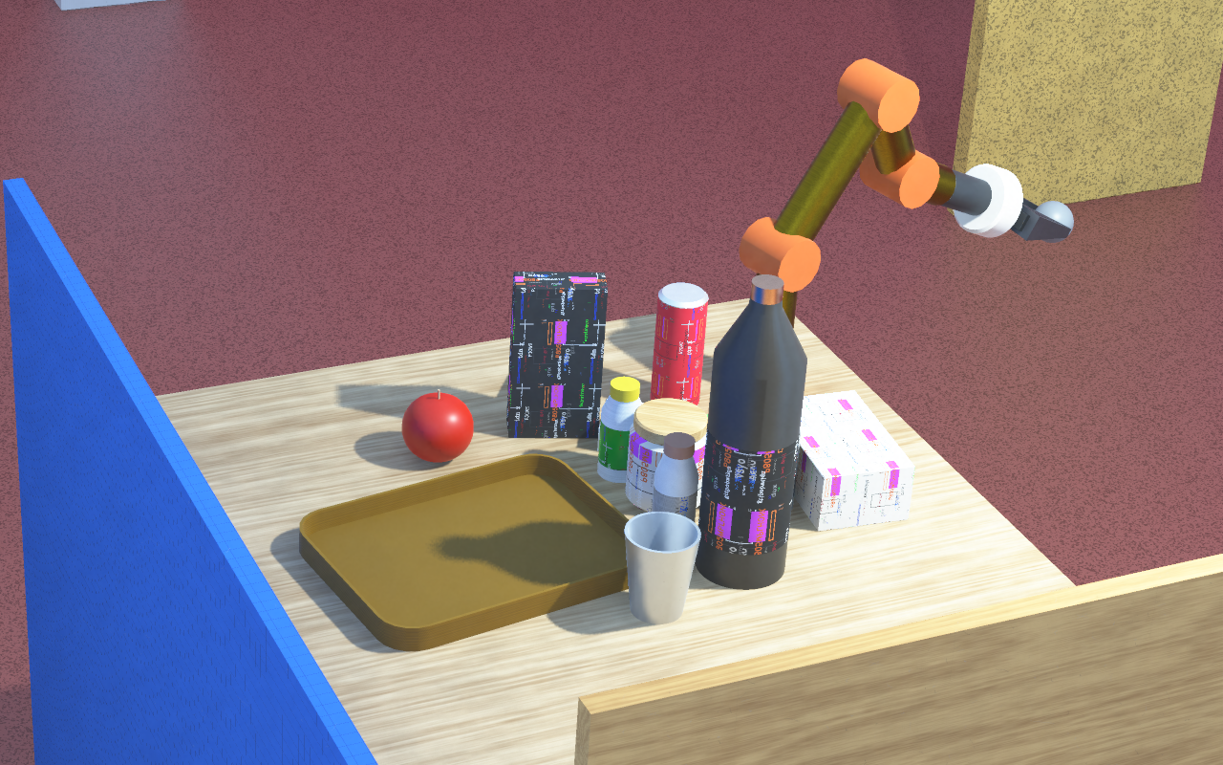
How wide is the box at 556,354, for grasping purposes in centimetres?
10 cm
distance from the bottle at 617,428 to the box at 556,354 in centimetres?
11 cm
